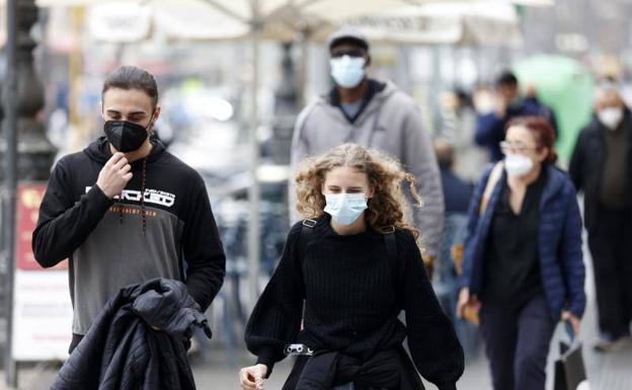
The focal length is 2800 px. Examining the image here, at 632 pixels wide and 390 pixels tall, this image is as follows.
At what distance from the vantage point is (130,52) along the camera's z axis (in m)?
63.5

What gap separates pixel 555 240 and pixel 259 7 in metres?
6.77

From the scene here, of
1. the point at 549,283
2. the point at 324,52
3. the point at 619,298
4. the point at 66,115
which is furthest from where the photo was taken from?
the point at 66,115

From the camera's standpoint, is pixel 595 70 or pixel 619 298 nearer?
pixel 619 298

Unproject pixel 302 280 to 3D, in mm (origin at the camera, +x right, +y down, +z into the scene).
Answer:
(-46, 287, 9453)

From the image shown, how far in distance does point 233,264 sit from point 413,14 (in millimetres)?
8580

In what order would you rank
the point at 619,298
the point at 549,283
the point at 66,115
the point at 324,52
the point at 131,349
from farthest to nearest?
the point at 66,115 > the point at 324,52 > the point at 619,298 > the point at 549,283 > the point at 131,349

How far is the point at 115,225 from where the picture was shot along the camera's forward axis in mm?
9247

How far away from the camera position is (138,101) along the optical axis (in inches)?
363

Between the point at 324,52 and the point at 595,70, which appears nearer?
the point at 324,52

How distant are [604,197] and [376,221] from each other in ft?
37.9

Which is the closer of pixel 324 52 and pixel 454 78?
pixel 324 52

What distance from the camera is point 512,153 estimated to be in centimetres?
1388

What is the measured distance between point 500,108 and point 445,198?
530 cm

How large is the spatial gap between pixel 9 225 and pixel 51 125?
173 ft

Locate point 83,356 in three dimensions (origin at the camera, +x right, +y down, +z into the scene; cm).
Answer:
(-74, 52, 898)

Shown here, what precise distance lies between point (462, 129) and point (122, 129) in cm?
5160

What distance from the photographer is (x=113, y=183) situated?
895cm

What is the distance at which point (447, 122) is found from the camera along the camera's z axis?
55109 mm

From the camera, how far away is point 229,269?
2049cm

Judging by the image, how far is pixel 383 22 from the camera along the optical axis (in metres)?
28.8

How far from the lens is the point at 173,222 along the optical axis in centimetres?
937

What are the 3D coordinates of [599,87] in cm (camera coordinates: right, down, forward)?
(223, -85, 2208)
